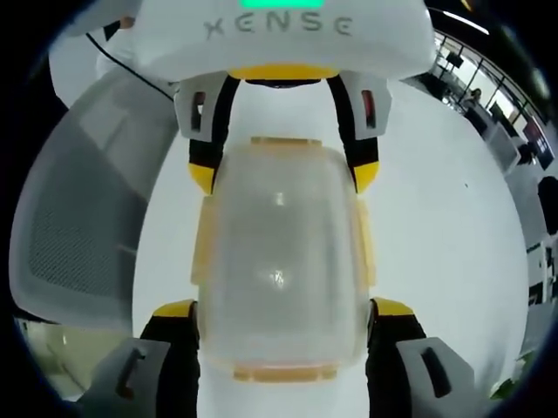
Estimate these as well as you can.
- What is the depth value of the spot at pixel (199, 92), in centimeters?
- It's 7.7 centimeters away.
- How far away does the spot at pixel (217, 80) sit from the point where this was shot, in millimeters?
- Maybe 70 millimeters.
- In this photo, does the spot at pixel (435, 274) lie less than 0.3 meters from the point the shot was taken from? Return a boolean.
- True
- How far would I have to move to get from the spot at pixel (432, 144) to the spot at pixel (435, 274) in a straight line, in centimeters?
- ~30.6 centimeters
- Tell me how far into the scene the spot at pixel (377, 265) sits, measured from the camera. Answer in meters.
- The camera is 0.183 meters from the spot at pixel (377, 265).
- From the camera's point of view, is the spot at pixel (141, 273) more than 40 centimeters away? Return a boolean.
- False
